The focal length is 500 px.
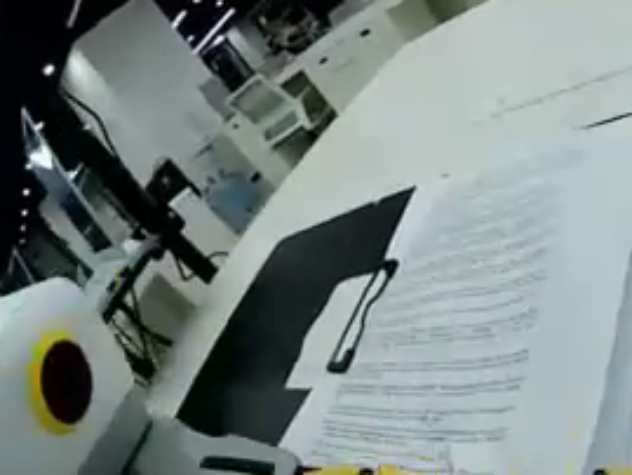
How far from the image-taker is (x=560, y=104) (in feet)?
1.24

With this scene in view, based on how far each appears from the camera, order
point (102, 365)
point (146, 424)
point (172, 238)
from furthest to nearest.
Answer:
point (172, 238)
point (146, 424)
point (102, 365)

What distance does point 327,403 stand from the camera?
299 mm

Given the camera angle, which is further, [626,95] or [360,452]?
[626,95]

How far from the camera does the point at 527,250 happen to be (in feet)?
0.85

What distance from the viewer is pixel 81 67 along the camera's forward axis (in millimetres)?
4265

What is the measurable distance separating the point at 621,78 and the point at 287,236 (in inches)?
16.77

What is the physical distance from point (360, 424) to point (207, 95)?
399.7 centimetres

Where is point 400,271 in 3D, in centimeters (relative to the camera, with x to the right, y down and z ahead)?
(5.9, 2.4, 34.6)

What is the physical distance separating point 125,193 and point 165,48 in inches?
176.55

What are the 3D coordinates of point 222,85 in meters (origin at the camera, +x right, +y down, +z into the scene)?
(-0.830, -1.225, 3.954)

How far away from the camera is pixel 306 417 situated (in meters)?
0.30

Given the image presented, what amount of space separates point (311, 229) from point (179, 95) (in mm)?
4450

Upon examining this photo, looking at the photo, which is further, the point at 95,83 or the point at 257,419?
the point at 95,83

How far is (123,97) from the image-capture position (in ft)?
14.13

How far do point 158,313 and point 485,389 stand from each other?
1986 mm

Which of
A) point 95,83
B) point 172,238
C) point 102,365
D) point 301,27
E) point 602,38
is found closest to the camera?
point 102,365

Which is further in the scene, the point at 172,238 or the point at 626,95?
the point at 172,238

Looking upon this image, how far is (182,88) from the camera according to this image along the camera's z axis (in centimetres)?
463.4

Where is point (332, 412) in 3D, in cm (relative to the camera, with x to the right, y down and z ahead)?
(0.6, 10.4, 28.6)

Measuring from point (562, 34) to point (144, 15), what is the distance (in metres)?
5.13

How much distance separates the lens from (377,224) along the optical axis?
0.46 meters

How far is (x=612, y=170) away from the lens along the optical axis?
25.3 cm
